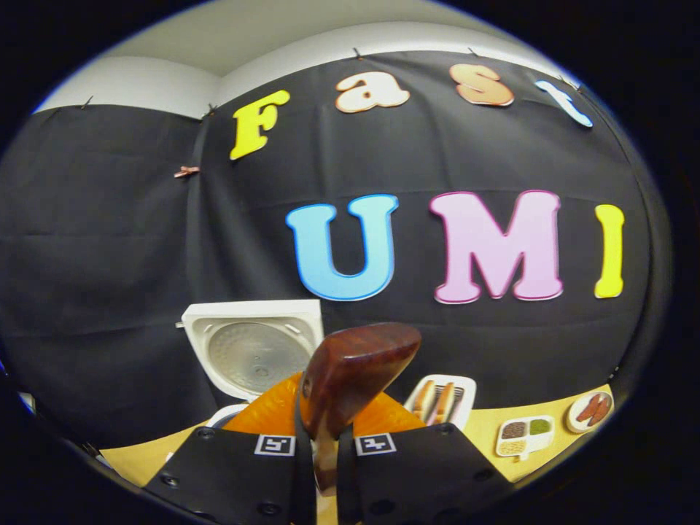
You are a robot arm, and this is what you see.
closest to cam between the lid and pixel (384, 372)? Answer: pixel (384, 372)
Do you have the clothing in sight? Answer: no
